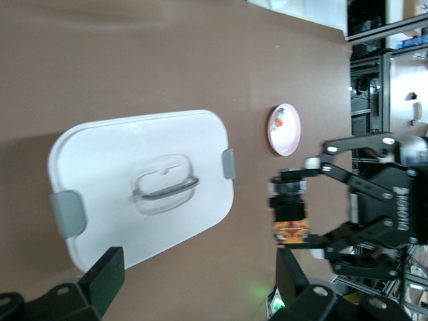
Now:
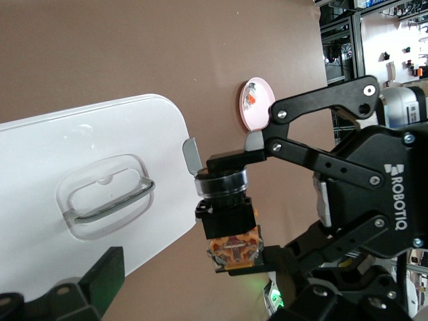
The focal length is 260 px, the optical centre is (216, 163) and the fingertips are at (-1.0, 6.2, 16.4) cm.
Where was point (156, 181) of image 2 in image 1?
[200, 178]
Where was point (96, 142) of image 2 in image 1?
[161, 142]
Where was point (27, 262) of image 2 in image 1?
[105, 223]
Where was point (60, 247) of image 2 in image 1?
[127, 216]
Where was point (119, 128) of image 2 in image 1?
[178, 134]
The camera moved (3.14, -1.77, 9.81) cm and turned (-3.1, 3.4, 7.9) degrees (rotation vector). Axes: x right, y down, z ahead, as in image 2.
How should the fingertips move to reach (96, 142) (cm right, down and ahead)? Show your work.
Same point in image 1: (161, 142)
Lens distortion: small
With the camera's turn undone = (161, 142) rotated by (3.1, -3.4, -7.9) degrees = (141, 136)
Shift in x = 141 - 96 = 45 px
Pixels from centre = 141 - 216 = -75 px
Depth = (focal length * move right - pixels from centre * move ahead) / shift = (260 * 3.14 - (-75) * 9.81) / 45 = (816.4 - (-735.75)) / 45 = 1552.15 / 45 = 34.5 cm
Right of the camera = (x - centre x) * depth / focal length = (96 - 216) * 34.5 / 260 = -15.9 cm
Down from the camera = (y - centre y) * depth / focal length = (142 - 163) * 34.5 / 260 = -2.8 cm
Offset = (right, down, depth) - fingertips = (-15.9, -2.8, 34.5) - (-1.0, 6.2, 16.4) = (-14.9, -9.0, 18.1) cm
Would the fingertips close on that exact spot? no
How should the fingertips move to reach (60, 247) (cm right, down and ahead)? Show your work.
Same point in image 1: (127, 216)
Lens distortion: small
With the camera's turn undone = (127, 216) rotated by (3.1, -3.4, -7.9) degrees = (118, 215)
Shift in x = 118 - 60 = 58 px
Pixels from centre = 118 - 216 = -98 px
Depth = (focal length * move right - pixels from centre * move ahead) / shift = (260 * 3.14 - (-98) * 9.81) / 58 = (816.4 - (-961.38)) / 58 = 1777.78 / 58 = 30.7 cm
Right of the camera ~ -18.6 cm
Down from the camera ~ 10.1 cm
Offset = (right, down, depth) - fingertips = (-18.6, 10.1, 30.7) - (-1.0, 6.2, 16.4) = (-17.6, 3.9, 14.3) cm
Would the fingertips close on that exact spot? no
